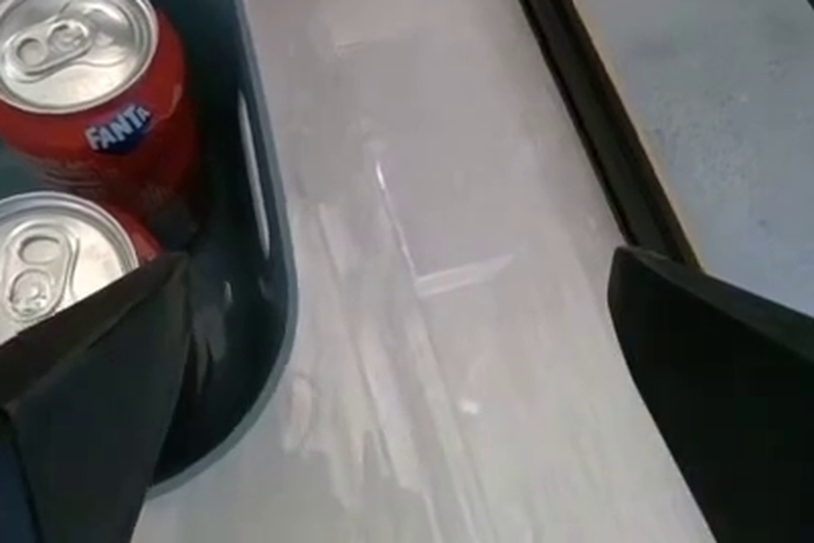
**Question:** If this photo were rotated 180 degrees, which would then sit nearer the top edge, the silver can at <37, 250> or the red soda can at <77, 49>?
**Answer:** the silver can

**Question:** If the camera pans steadily, which direction, left or right, keeps the silver can at <37, 250> in view the longest?
**Answer:** left

